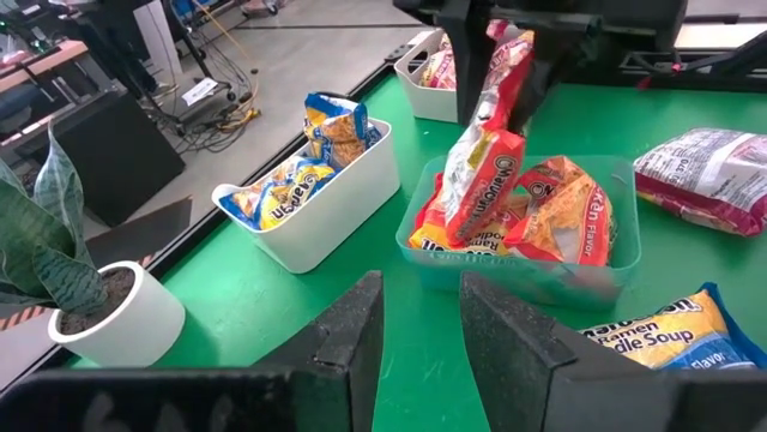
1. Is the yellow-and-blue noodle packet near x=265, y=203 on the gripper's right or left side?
left
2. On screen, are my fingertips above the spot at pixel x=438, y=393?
yes
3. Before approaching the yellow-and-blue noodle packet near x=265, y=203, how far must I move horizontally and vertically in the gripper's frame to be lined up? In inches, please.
left 5.5, down 2.7
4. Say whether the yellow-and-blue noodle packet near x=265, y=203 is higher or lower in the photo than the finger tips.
higher
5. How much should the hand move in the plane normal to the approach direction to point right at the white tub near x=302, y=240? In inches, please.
left 3.9, down 4.0
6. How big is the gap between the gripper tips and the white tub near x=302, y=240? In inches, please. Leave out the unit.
12.1
